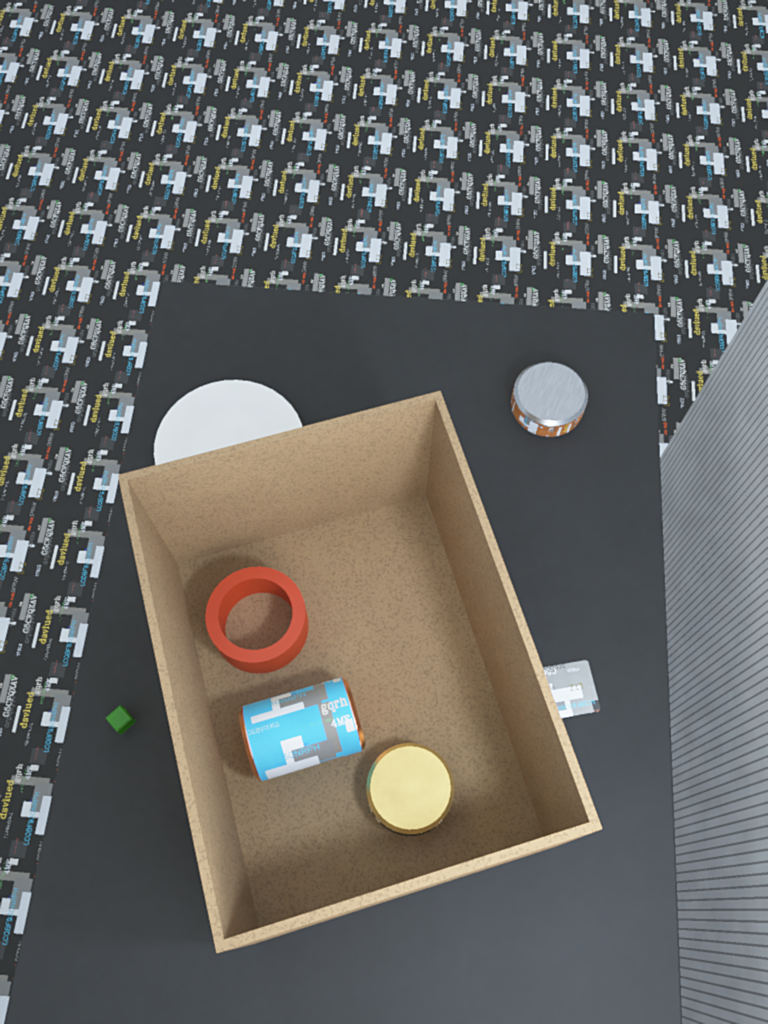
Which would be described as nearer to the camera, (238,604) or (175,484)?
(175,484)

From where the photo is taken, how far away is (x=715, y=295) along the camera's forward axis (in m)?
2.167

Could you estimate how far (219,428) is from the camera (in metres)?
1.092

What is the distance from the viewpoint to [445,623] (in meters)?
1.002

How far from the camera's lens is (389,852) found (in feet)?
2.991

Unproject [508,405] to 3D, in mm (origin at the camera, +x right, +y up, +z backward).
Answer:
(147, 126, -1109)

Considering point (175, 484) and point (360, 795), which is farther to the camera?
point (360, 795)

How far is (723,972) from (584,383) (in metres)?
0.697

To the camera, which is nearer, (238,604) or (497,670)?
(497,670)

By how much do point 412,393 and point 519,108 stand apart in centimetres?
158.6

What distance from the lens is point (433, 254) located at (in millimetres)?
2213

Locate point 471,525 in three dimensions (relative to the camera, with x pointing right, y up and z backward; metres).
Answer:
(0.080, -0.012, -0.854)

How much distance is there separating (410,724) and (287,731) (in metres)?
0.140

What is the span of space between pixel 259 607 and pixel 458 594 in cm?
21.5

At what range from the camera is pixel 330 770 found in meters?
0.942

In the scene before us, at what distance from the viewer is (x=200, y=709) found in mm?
893

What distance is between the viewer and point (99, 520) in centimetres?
194.9

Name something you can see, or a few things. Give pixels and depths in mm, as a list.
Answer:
- cube (120, 719): 946 mm
